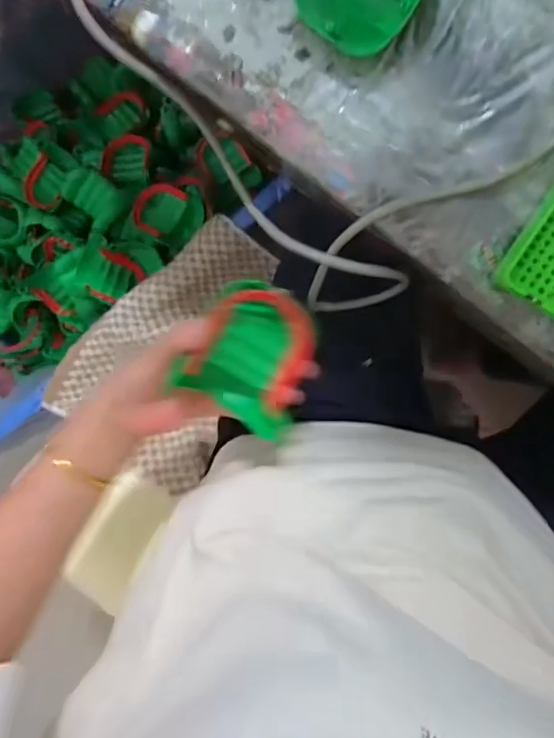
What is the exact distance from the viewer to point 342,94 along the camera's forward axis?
1.068ft

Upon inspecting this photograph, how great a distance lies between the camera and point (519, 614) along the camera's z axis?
304 mm

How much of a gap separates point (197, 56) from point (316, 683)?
1.212 feet

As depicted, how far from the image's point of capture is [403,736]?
0.630 feet

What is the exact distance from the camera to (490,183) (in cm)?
32.3

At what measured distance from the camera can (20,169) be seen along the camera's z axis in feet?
2.568

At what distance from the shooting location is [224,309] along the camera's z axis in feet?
1.166

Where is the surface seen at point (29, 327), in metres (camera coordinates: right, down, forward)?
(-0.425, -0.080, 0.867)

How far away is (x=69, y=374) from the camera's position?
2.148ft

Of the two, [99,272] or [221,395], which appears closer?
[221,395]

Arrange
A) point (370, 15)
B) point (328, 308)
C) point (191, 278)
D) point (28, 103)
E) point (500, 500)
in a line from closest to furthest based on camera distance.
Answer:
point (370, 15)
point (500, 500)
point (328, 308)
point (191, 278)
point (28, 103)

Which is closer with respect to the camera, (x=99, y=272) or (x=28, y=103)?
(x=99, y=272)

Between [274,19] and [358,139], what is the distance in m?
0.105

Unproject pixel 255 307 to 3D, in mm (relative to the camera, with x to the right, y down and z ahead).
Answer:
(-16, -50, 376)

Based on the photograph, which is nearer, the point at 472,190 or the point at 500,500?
the point at 472,190

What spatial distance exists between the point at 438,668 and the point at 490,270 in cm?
23.5

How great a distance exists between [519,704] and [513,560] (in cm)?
12.2

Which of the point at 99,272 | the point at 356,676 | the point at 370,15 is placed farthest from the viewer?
the point at 99,272

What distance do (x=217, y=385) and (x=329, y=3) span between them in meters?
0.283

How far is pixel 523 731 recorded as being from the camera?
0.214 m

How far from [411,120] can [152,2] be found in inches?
8.02

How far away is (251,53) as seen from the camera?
32.6 cm

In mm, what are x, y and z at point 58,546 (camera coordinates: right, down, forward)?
(-154, 121, 381)
